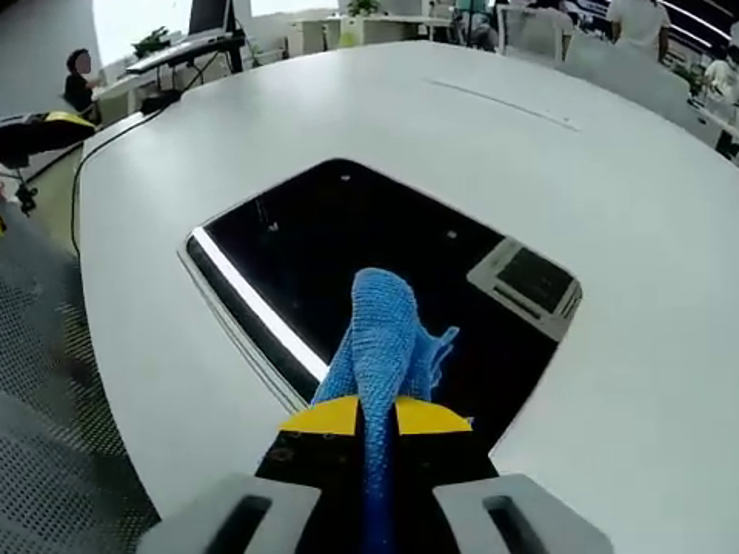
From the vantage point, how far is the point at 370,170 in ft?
0.85

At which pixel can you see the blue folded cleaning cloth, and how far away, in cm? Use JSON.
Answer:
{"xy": [379, 350], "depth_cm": 11.0}

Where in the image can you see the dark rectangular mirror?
(354,242)

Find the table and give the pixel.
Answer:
[648, 234]

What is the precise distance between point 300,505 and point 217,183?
276 millimetres

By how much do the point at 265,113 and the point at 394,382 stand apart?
414 millimetres

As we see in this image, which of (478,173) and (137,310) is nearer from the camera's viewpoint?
(137,310)

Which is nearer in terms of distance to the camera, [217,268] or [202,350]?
[202,350]

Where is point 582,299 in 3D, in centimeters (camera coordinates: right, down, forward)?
(12.9, 1.6, 16.6)

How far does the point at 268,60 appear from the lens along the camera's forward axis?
392.9 centimetres

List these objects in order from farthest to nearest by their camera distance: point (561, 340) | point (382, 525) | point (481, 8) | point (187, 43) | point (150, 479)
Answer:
point (481, 8) > point (187, 43) > point (561, 340) > point (150, 479) > point (382, 525)

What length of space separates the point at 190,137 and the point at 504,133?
0.40m

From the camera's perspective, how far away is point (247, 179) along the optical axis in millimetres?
264

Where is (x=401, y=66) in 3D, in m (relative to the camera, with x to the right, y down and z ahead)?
(0.072, -0.449, 0.590)

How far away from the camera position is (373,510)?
7.3 centimetres

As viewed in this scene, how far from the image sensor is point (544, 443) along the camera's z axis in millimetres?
114

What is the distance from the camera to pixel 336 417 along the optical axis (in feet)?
0.29

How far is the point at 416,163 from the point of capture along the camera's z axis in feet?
0.90

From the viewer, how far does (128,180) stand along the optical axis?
28.8cm

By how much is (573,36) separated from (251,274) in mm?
1145
